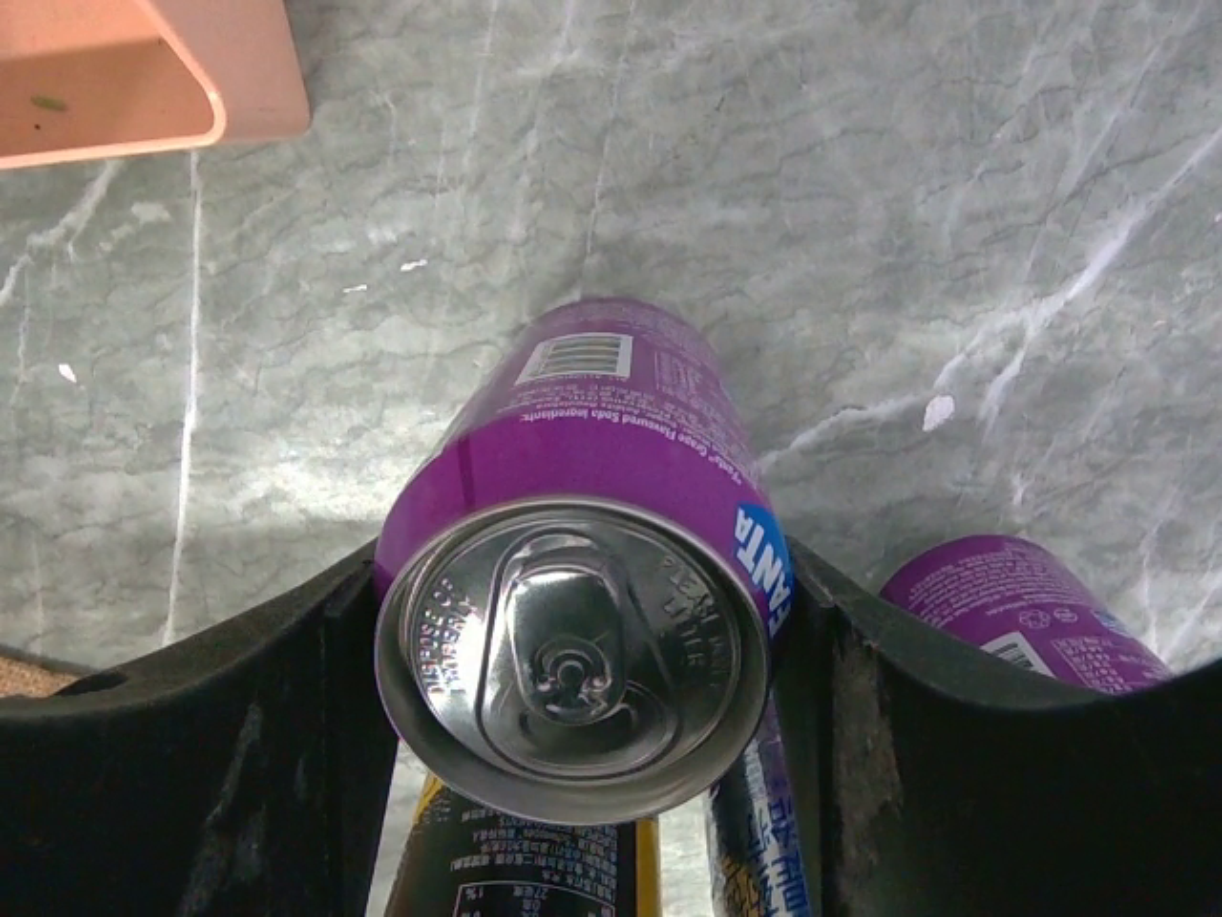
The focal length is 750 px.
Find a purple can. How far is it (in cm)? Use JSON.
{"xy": [583, 577], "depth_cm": 9.6}
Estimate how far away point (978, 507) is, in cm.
22.1
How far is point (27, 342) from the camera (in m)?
0.201
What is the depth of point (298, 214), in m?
0.188
